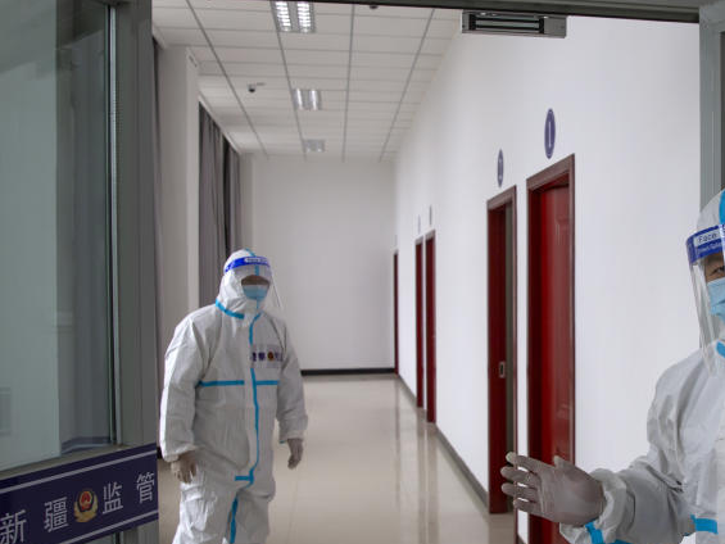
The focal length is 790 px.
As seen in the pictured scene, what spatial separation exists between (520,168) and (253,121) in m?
6.26

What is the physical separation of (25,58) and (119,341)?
23.4 inches

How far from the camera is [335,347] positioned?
13272mm

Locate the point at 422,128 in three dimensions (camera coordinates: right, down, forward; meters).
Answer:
(0.68, -1.60, 8.82)

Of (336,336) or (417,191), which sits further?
(336,336)

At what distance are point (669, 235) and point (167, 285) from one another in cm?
536

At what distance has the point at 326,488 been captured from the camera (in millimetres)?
6147

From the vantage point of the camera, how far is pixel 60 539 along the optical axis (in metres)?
1.59

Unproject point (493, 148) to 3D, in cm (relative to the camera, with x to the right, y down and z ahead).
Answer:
(86, -81, 510)

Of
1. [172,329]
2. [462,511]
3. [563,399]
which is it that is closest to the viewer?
[563,399]

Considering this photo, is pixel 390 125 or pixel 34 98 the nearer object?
pixel 34 98

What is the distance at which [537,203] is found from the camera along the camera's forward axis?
13.8 feet

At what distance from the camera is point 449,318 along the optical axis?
693 cm

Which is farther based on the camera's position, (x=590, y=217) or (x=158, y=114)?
(x=158, y=114)

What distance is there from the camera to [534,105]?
410 centimetres

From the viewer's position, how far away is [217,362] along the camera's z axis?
360 centimetres

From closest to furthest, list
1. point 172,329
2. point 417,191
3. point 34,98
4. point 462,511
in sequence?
point 34,98 → point 462,511 → point 172,329 → point 417,191

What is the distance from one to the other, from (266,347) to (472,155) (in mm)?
2634

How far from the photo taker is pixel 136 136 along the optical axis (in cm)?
175

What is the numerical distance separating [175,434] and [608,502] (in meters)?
2.28

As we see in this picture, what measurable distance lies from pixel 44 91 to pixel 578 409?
257cm

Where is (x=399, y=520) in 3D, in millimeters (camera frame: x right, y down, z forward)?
(252, 1634, 5231)

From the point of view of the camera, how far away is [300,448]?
4038 mm
